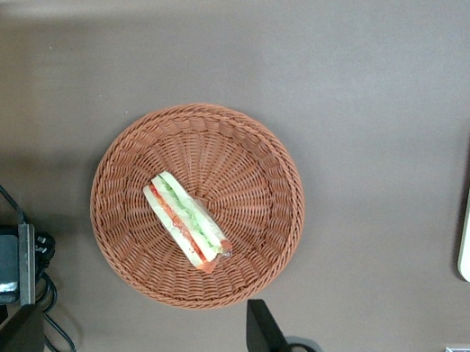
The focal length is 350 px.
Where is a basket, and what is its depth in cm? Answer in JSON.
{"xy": [266, 154], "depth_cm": 47.7}
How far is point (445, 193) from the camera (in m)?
0.515
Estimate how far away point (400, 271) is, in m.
0.544
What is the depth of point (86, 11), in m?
0.480
